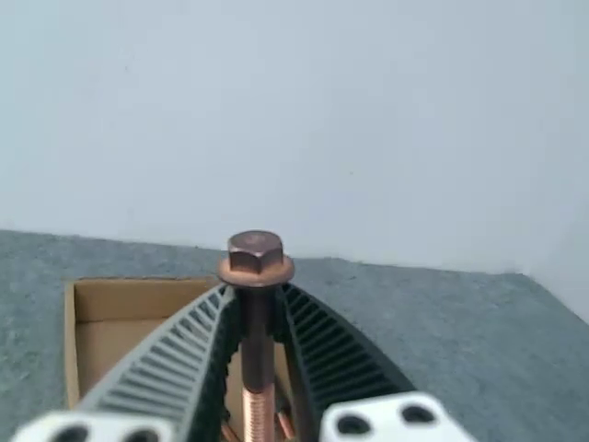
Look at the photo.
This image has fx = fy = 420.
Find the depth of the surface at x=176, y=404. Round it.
3 in

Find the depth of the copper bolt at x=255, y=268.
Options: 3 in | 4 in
4 in

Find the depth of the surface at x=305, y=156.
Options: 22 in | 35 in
22 in

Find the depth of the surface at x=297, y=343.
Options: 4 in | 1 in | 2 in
4 in

